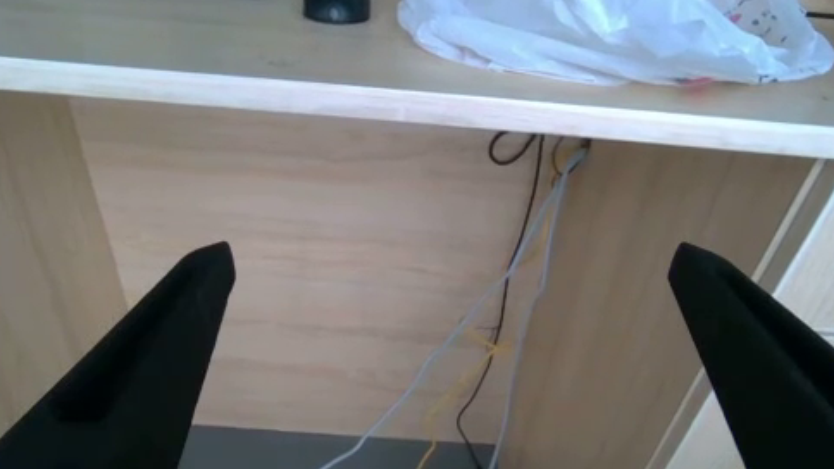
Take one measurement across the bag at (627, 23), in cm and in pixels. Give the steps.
Physical span ≈ 27.4 cm
Endpoints: (400, 23), (809, 23)
Span in pixels = 809 - 400 = 409 px
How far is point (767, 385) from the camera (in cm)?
9.4
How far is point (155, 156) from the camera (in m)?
0.829
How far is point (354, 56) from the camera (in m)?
0.348
